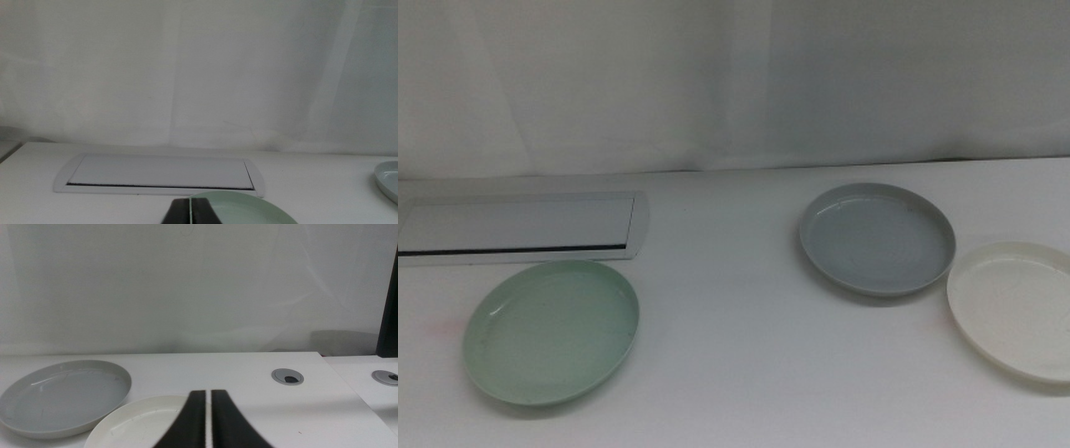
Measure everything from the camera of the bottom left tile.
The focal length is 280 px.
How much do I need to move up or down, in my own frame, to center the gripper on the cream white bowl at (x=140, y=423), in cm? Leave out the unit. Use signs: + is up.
-17.3
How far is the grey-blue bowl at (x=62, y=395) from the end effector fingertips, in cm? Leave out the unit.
39.6
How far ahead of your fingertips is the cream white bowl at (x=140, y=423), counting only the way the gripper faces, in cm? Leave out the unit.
22.2
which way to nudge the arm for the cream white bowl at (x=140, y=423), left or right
left
